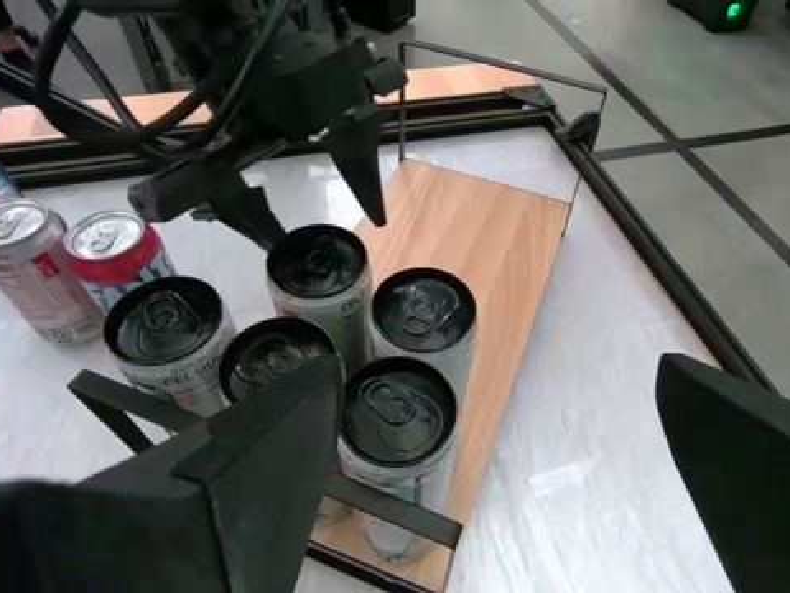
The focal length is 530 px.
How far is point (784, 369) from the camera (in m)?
1.554
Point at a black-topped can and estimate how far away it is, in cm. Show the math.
Pixel: (168, 322)
Edge pixels: (161, 399), (176, 276)
Apparent span = √((176 - 161)² + (399 - 276)²) = 124 px
Actual span ≈ 6.3 cm
Distance from the camera = focal length × actual span / apparent span = 530 × 6.3 / 124 = 26.9 cm
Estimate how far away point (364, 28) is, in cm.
279.2
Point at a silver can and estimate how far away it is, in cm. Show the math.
Pixel: (15, 229)
Edge pixels: (8, 298), (63, 249)
Apparent span = √((63 - 8)² + (298 - 249)²) = 74 px
Actual span ≈ 6.0 cm
Distance from the camera = focal length × actual span / apparent span = 530 × 6.0 / 74 = 43.0 cm
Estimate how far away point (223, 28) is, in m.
0.277
